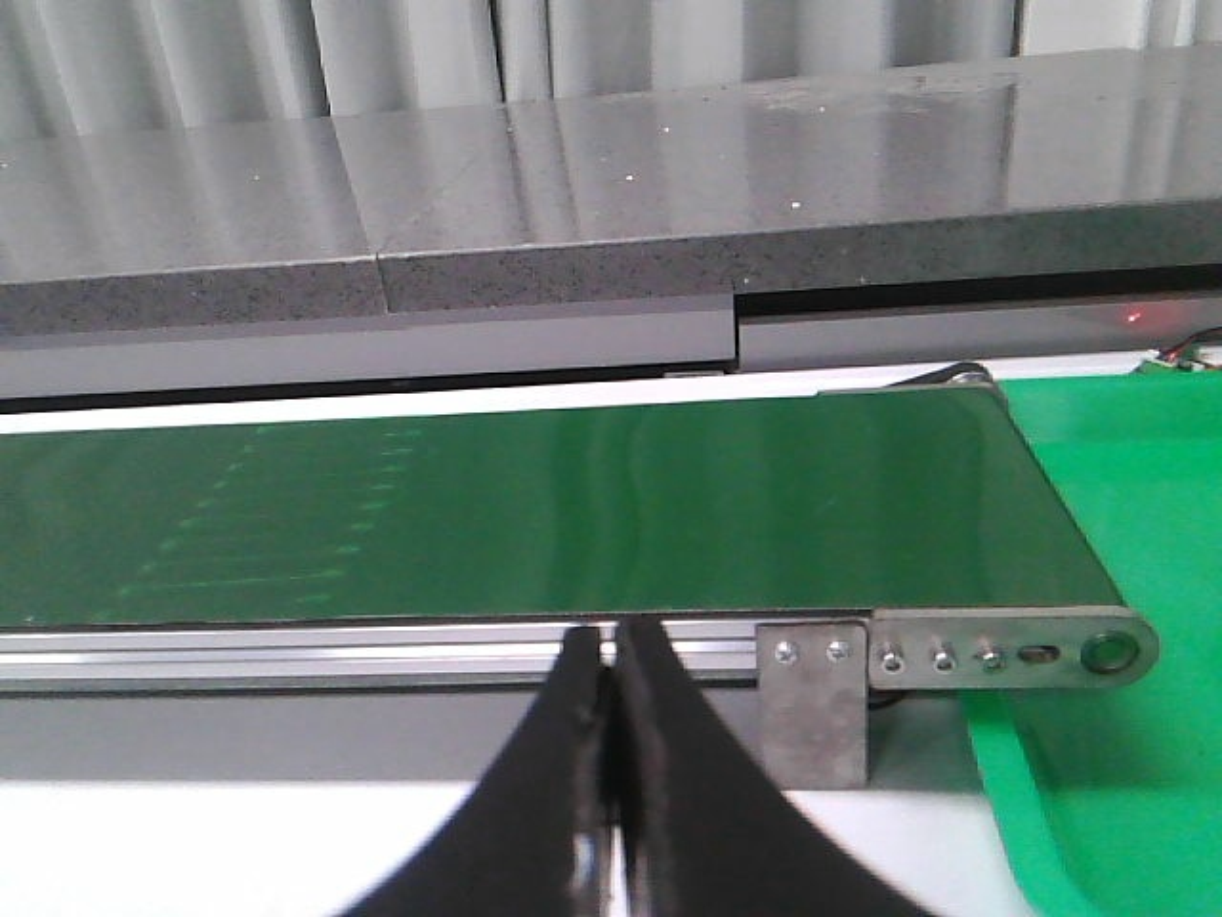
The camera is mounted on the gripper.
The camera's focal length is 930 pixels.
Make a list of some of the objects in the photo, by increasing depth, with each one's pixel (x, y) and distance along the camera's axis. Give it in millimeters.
- bright green mat: [1106, 803], 296 mm
- green conveyor belt: [892, 497], 343 mm

